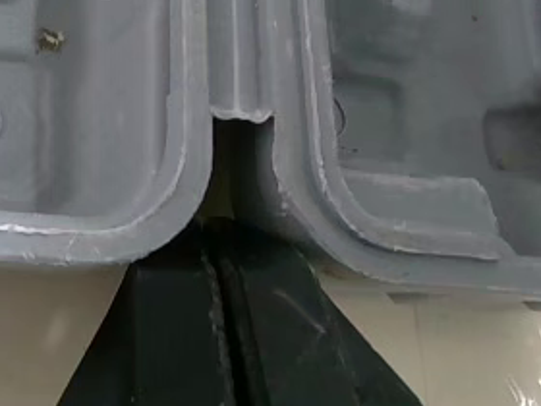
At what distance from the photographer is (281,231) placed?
0.086 meters

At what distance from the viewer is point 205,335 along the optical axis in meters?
0.069

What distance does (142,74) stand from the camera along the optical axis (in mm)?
83

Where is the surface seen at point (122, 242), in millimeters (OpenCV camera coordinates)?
(-14, 4, 73)

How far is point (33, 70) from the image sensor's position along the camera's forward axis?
9.5 centimetres

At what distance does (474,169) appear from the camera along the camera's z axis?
0.126 m

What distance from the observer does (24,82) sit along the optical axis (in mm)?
94

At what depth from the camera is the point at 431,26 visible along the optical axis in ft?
0.411

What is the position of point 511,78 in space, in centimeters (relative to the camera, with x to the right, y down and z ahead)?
(3.8, -2.0, 13.0)

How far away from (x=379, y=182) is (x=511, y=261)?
22 millimetres

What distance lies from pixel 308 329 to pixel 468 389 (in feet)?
0.201

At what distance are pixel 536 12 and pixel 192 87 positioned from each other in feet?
0.253

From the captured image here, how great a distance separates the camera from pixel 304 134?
85 mm

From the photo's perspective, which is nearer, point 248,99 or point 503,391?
point 248,99

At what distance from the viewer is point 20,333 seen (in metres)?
0.089

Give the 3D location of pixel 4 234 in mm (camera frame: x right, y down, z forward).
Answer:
(-25, 3, 69)

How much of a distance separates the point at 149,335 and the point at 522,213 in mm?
79

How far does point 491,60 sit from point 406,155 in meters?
0.024
